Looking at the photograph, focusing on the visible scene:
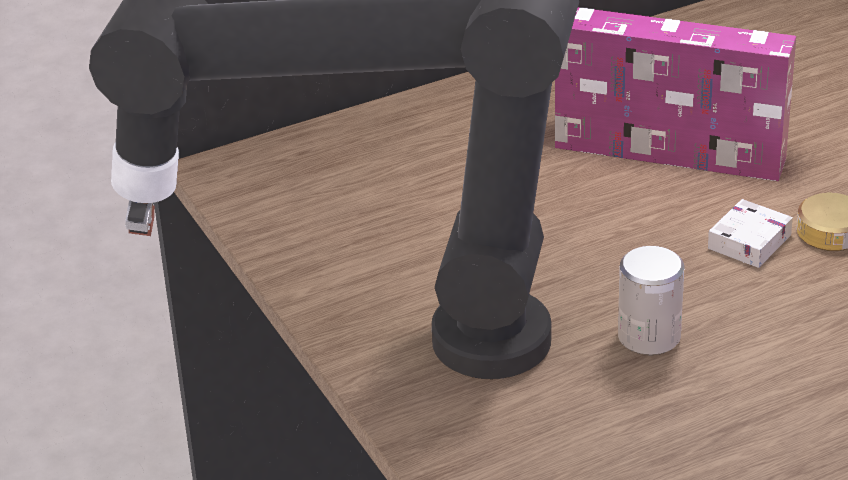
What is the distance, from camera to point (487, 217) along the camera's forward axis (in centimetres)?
222.2

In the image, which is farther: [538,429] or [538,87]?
[538,429]

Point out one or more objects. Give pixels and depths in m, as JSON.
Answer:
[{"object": "can", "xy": [650, 300], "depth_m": 2.297}]

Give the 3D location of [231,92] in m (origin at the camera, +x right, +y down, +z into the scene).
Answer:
(-0.260, -0.199, 2.724)

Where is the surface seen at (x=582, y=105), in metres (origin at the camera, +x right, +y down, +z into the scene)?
(0.209, -0.177, 2.654)

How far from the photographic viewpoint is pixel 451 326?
2.351m

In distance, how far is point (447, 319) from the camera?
236.2 centimetres

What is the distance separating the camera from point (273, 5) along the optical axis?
2.153 metres

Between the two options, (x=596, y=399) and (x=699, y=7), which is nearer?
(x=596, y=399)

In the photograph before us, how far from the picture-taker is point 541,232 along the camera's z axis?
2334 millimetres

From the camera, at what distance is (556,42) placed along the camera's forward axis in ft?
6.731

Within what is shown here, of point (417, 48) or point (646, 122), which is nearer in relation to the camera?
point (417, 48)

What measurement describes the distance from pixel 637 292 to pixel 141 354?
69.64 inches

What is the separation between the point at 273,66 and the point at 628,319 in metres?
0.516

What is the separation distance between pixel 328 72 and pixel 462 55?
0.528 ft

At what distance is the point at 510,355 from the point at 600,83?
1.579 feet

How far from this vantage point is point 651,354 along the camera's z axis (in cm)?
234.4

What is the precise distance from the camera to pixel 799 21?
2955 mm
